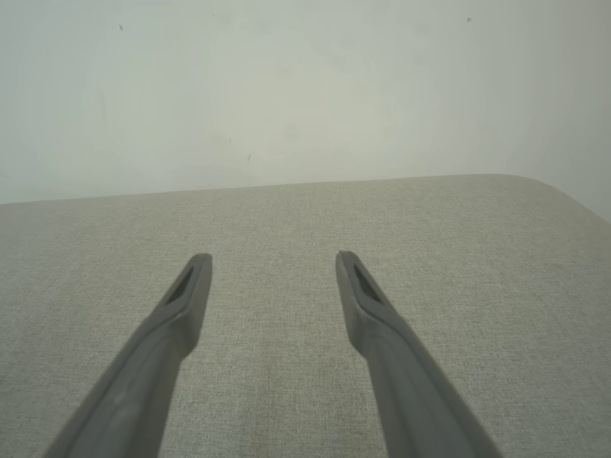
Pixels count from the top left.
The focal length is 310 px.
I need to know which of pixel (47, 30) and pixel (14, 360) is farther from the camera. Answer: Pixel (47, 30)
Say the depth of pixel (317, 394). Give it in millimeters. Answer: Roughly 199 millimetres
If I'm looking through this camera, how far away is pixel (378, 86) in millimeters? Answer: Roughly 571 millimetres
